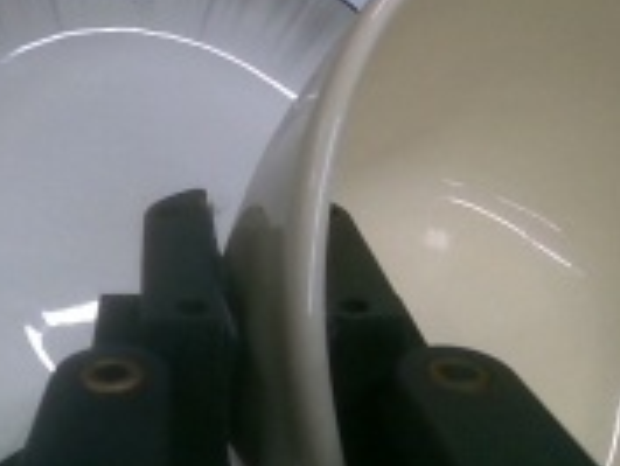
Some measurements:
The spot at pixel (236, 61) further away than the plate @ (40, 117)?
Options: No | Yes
Yes
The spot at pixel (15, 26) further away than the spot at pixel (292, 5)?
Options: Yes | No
No
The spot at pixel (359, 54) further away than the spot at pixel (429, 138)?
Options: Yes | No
No
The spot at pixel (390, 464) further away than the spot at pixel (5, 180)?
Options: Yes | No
No
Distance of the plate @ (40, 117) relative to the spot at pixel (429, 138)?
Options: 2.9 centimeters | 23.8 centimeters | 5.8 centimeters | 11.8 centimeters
11.8 centimeters
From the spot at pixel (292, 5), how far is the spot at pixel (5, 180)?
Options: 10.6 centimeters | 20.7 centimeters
10.6 centimeters
